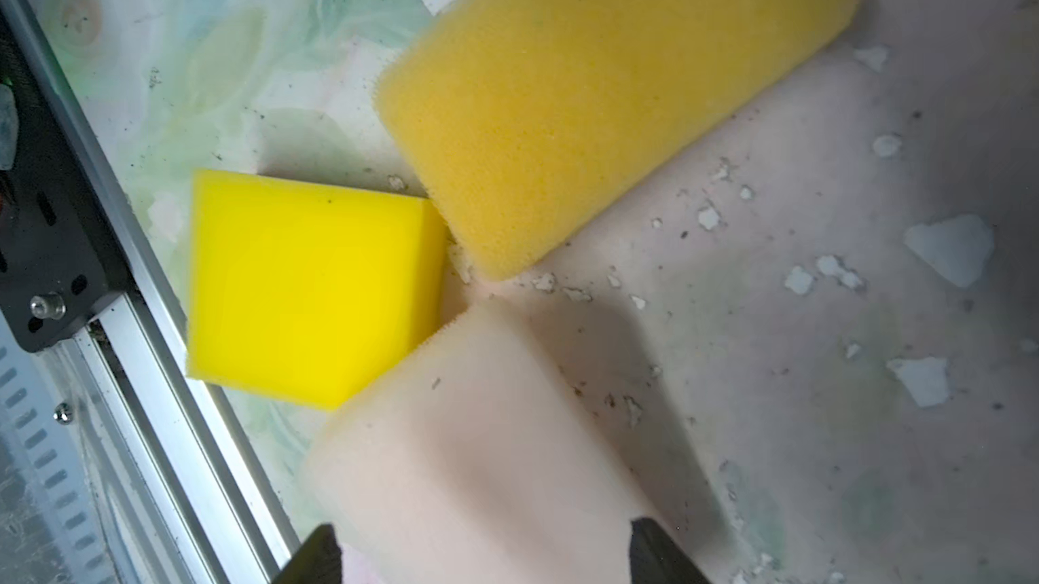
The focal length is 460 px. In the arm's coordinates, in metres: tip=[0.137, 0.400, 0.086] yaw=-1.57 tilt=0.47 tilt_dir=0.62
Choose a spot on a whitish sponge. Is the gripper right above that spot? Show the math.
Whitish sponge: pixel (486, 457)
Where the gripper would land: (510, 462)
Error right in the picture ≈ -0.007 m
Error up in the picture ≈ 0.001 m
Picture right, in the arm's axes = (cos(yaw), sin(yaw)) = (cos(-1.57), sin(-1.57)) = (0.001, -1.000)
Picture up, in the arm's axes = (-sin(yaw), cos(yaw)) = (1.000, 0.001)
Move = error right × picture right + error up × picture up = -0.007 × (0.001, -1.000) + 0.001 × (1.000, 0.001) = (0.001, 0.007) m
Target = tip + move = (0.137, 0.400) + (0.001, 0.007) = (0.138, 0.407) m
Distance to move = √(0.001² + 0.007²) = 0.007 m
Lined up (within 0.02 m)? 0.007 < 0.02, so yes
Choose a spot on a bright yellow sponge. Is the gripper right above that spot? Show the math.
Bright yellow sponge: pixel (310, 287)
Where the gripper would land: (510, 462)
Error right in the picture ≈ -0.068 m
Error up in the picture ≈ 0.044 m
Picture right, in the arm's axes = (cos(yaw), sin(yaw)) = (cos(-1.57), sin(-1.57)) = (0.001, -1.000)
Picture up, in the arm's axes = (-sin(yaw), cos(yaw)) = (1.000, 0.001)
Move = error right × picture right + error up × picture up = -0.068 × (0.001, -1.000) + 0.044 × (1.000, 0.001) = (0.044, 0.068) m
Target = tip + move = (0.137, 0.400) + (0.044, 0.068) = (0.181, 0.468) m
Distance to move = √(0.044² + 0.068²) = 0.081 m
Lined up (within 0.02 m)? 0.081 ≥ 0.02, so no
